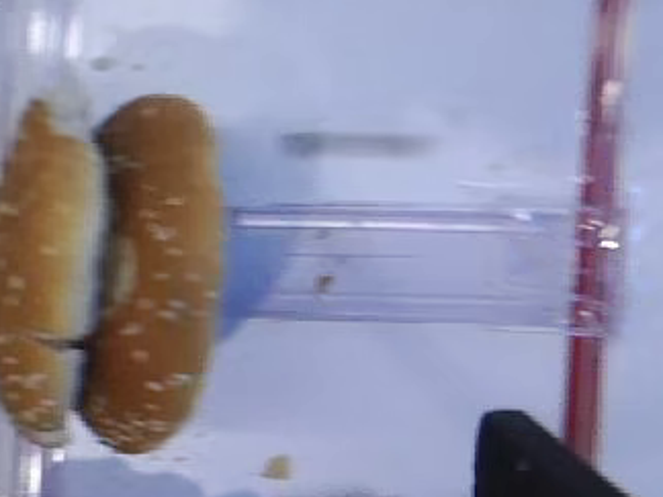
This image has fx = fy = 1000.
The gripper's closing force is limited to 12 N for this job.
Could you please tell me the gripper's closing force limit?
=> 12 N
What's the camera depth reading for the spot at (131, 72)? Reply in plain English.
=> Looks like 300 mm.
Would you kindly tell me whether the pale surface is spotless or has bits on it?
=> It has a few crumbs and small bits on it.
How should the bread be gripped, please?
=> Gently, without squashing it.
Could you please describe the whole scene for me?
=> Two golden-brown pieces of seeded bread sit side by side at the left, above a pale surface. A clear plastic strip runs across the middle towards a red-edged clear bar on the right, and a dark gripper-like tip shows at the lower right. A few crumbs are scattered about.
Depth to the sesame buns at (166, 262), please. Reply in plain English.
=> That's 221 mm.
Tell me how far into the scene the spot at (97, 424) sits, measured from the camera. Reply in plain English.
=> About 241 mm.
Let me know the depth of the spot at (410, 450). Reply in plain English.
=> Somewhere near 315 mm.
